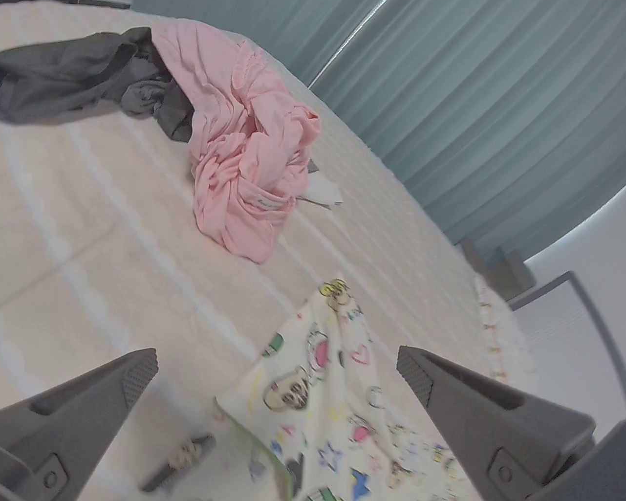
(1) How far away from the viewer does point (x=460, y=224) sit? Measure in inches. Round it.
Solution: 57 inches
(2) Compare the depth of point (x=174, y=447) and point (x=291, y=385); which is closer to the camera?
Solution: point (x=174, y=447)
(3) Let me know the depth of point (x=381, y=55). Measure in inches. Round it.
Solution: 41 inches
(4) What's the distance from my viewpoint to point (x=452, y=253)? Measure in inches. Round it.
Solution: 42 inches
